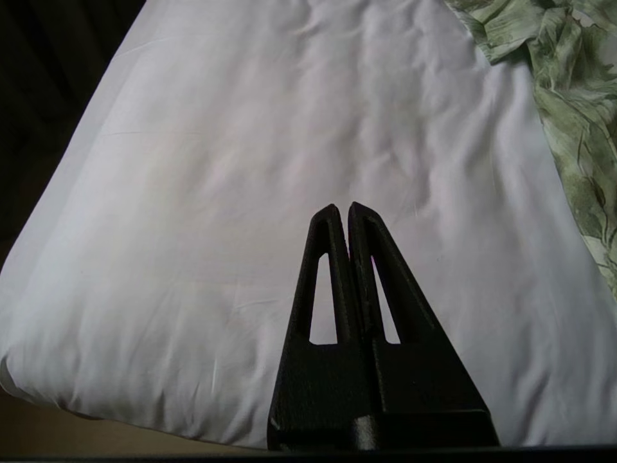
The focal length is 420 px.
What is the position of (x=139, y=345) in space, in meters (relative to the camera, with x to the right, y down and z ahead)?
(-0.114, 0.076, 0.273)

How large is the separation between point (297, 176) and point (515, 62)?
301mm

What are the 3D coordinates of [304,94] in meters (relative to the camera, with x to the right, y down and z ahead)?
(-0.006, -0.140, 0.424)

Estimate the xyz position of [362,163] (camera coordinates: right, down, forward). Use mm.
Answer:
(46, -61, 372)

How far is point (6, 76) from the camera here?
1.094 metres

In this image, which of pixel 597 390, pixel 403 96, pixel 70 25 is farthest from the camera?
pixel 70 25

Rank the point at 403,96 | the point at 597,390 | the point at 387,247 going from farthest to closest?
the point at 403,96 > the point at 597,390 > the point at 387,247

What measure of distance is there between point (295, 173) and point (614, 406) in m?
0.288

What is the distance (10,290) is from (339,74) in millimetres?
361

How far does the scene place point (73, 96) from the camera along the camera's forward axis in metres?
1.443

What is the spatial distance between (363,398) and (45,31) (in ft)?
5.195

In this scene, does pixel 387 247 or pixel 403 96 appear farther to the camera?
pixel 403 96

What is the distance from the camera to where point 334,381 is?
0.253 feet

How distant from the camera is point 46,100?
4.347 ft

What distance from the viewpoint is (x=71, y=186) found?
0.334 meters

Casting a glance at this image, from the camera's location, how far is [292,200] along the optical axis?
0.344 meters

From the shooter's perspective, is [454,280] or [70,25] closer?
[454,280]

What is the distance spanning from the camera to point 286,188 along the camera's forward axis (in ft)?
1.148

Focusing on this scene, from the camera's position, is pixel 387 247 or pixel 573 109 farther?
pixel 573 109

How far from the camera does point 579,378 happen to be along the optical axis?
0.926 ft

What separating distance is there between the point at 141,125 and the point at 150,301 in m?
0.178

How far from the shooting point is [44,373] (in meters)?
0.273

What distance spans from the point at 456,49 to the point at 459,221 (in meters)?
0.257
